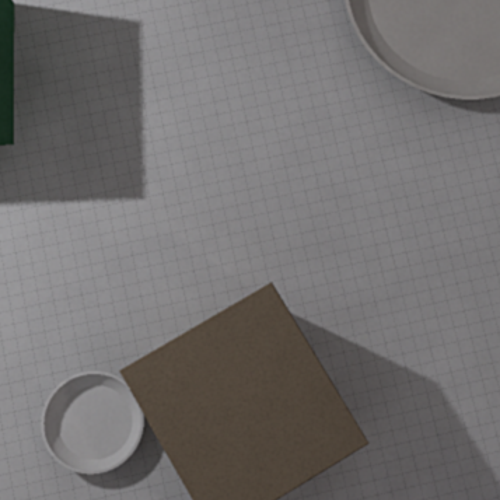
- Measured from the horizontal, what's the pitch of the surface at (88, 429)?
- 0°.
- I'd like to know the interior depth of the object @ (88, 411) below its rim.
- 0.9 centimeters.
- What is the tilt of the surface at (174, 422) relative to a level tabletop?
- 0°.
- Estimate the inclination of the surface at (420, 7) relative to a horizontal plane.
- 0°.
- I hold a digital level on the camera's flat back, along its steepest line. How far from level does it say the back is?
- 14°.
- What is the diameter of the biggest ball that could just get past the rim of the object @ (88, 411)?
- 5.9 centimeters.
